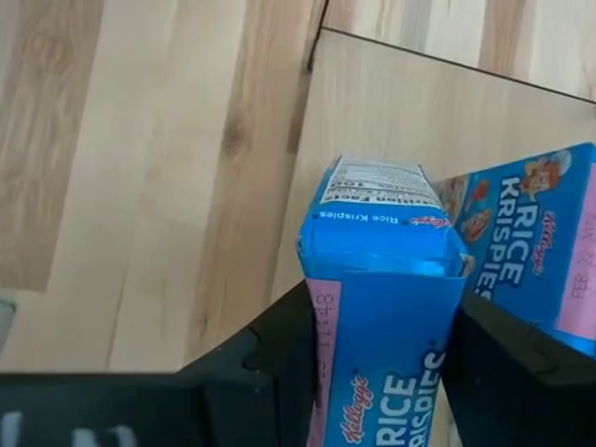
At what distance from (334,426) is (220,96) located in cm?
23.7

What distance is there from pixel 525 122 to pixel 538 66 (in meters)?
0.095

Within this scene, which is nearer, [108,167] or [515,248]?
[515,248]

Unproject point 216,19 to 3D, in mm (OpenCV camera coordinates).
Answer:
(-55, -139, 280)

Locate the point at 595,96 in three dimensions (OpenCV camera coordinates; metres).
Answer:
(0.244, -0.105, 0.307)

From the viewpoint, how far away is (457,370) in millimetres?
81

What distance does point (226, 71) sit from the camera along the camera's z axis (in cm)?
27.9

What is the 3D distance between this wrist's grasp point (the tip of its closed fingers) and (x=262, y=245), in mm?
174

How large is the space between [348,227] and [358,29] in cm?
24.9

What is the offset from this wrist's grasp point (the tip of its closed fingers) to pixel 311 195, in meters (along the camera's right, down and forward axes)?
(-0.013, -0.035, 0.127)

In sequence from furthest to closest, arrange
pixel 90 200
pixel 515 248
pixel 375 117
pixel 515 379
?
pixel 90 200 → pixel 375 117 → pixel 515 248 → pixel 515 379

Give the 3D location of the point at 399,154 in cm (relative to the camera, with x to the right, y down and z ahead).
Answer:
(6.2, -4.2, 24.2)

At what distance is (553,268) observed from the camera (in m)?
0.123

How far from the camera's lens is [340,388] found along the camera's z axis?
0.089 metres

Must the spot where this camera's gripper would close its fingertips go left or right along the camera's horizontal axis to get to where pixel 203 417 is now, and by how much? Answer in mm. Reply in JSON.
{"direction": "left", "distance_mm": 29}

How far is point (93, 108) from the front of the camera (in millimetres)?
270

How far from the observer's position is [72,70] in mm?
270

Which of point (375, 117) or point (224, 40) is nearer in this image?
point (375, 117)

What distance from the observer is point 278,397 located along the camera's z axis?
59mm

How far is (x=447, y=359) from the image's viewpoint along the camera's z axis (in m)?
0.085

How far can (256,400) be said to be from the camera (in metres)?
0.048

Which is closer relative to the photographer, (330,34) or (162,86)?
(330,34)

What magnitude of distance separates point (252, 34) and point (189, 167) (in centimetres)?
10.2

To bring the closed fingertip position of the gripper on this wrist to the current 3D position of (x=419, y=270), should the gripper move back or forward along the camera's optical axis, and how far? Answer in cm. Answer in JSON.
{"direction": "back", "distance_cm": 2.5}

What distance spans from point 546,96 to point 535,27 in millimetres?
99

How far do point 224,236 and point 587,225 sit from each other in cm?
20.9

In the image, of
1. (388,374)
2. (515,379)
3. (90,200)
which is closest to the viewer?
(515,379)
